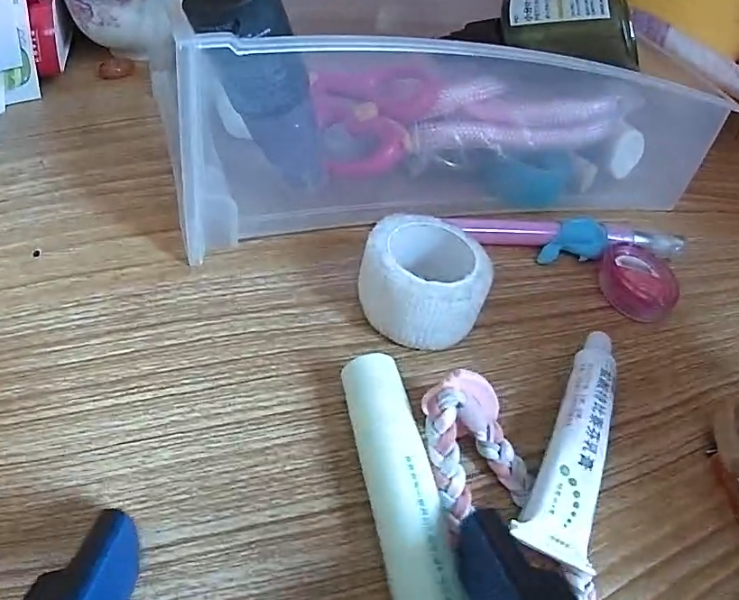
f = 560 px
Operator: Checking: how far is the spot at pixel x=383, y=126 from my camera right now? Use mm.
Robot: 172
Operator: Say which is more distant from the camera: the spot at pixel x=648, y=202 or the spot at pixel x=380, y=371.
Robot: spot at pixel x=648, y=202
Operator: What distance is the spot at pixel x=6, y=382 from the camera at? Use mm.
Robot: 134
Operator: Find the distance between the spot at pixel x=261, y=125 and the spot at pixel x=6, y=382. Use mm.
Robot: 105
Operator: What's the camera depth reading for the spot at pixel x=133, y=64? Use mm.
Robot: 281
Operator: How far back from the lens is the spot at pixel x=261, y=125? Use mm.
Robot: 154
Operator: Quick one: depth of the spot at pixel x=725, y=369? Use mm.
Robot: 193
